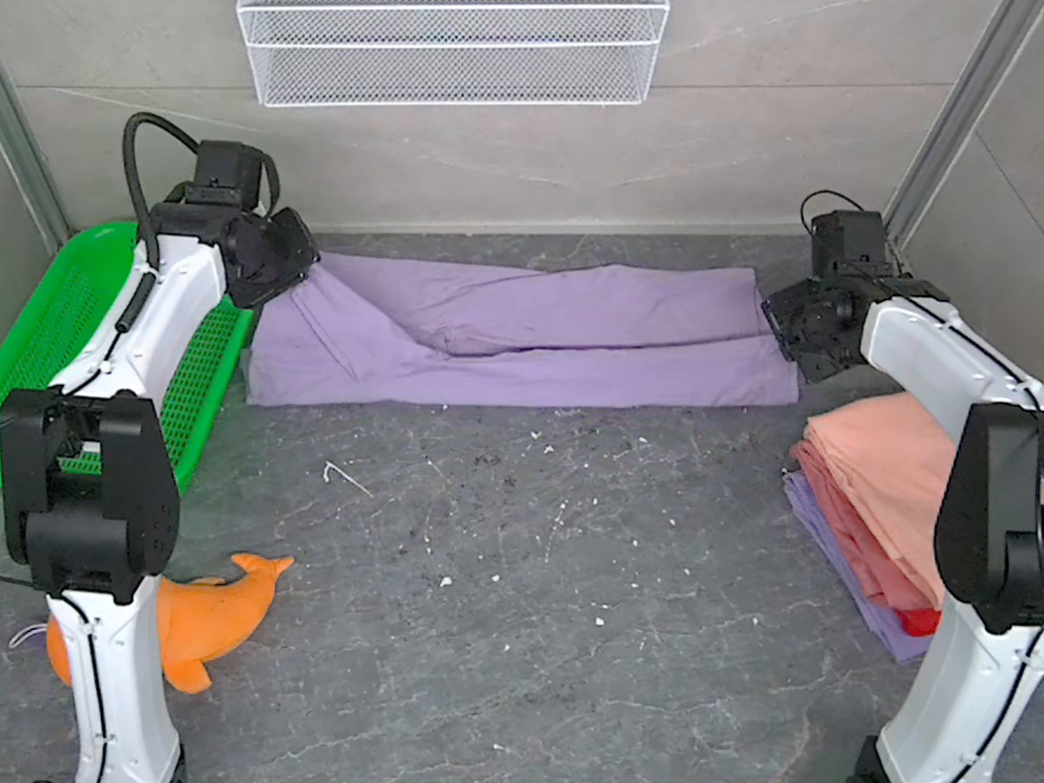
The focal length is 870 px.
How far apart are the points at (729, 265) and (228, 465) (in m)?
0.70
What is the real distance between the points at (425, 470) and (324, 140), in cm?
46.2
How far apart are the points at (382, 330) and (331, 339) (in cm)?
5.9
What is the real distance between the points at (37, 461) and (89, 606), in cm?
10.8
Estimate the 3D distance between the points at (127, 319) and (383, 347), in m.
0.45
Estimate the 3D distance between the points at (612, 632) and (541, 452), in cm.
21.3
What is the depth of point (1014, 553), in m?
0.52
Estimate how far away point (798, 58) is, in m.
1.06
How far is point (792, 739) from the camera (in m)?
0.81
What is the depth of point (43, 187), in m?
1.17
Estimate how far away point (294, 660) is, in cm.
86.4
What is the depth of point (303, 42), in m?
0.90
